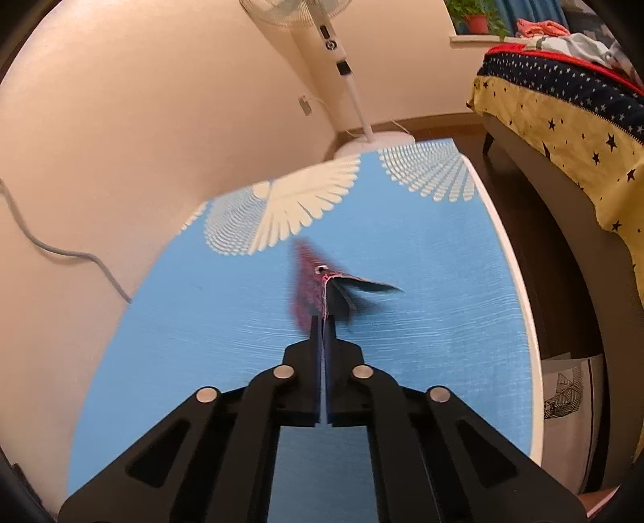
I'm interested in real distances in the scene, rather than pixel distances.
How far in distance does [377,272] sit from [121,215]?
385mm

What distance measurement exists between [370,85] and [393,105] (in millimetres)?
158

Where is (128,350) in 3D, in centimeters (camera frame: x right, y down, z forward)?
(-24.7, 10.9, 23.0)

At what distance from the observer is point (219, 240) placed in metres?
0.31

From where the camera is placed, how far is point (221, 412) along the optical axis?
0.209 ft

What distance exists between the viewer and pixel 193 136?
42.4 cm

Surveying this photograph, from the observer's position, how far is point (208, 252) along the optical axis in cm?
30.4

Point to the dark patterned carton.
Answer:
(318, 282)

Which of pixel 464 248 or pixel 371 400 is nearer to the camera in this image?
pixel 371 400

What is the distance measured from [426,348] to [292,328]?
0.312 feet

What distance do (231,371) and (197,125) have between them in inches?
20.06

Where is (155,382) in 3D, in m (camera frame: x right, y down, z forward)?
(-0.164, 0.117, 0.184)

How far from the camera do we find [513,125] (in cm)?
40.8

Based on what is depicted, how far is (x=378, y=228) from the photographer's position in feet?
0.68

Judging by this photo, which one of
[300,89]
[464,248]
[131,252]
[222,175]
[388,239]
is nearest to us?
[464,248]

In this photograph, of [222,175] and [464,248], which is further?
[222,175]

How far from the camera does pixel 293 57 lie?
2.747 ft

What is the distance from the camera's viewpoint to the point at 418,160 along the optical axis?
0.820 ft
